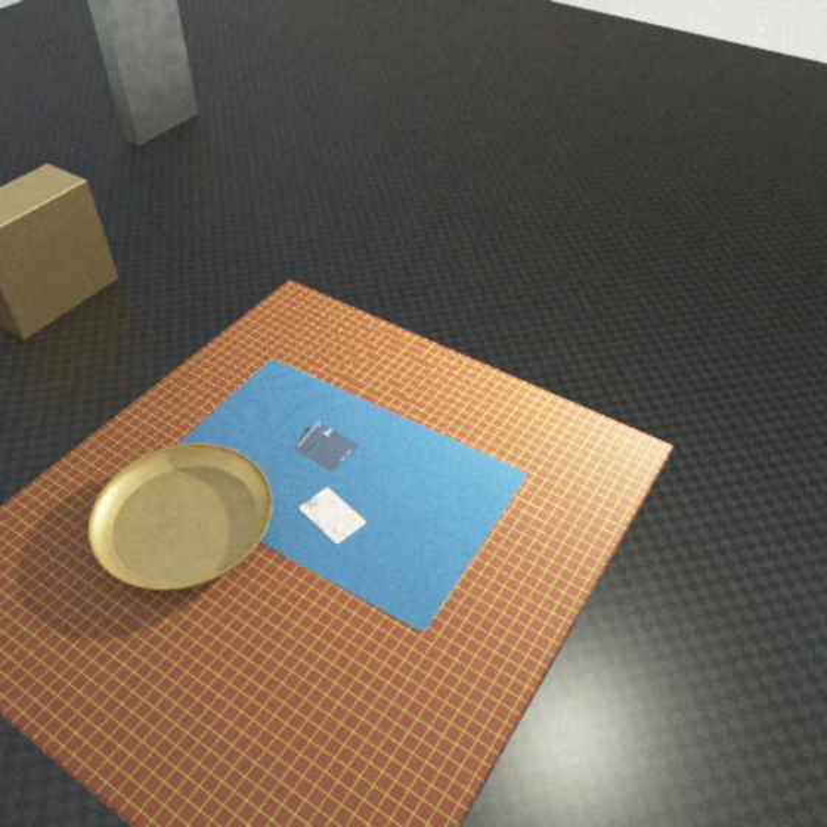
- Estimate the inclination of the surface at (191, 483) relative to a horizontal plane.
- approx. 0°
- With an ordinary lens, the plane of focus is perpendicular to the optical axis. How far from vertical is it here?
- approx. 46°
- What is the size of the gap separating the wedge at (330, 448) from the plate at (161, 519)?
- approx. 2.9 inches
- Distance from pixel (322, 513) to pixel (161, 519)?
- approx. 8.9 inches
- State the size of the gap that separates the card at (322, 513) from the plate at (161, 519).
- approx. 1.7 inches
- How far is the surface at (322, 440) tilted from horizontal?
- approx. 8°
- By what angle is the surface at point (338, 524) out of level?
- approx. 0°
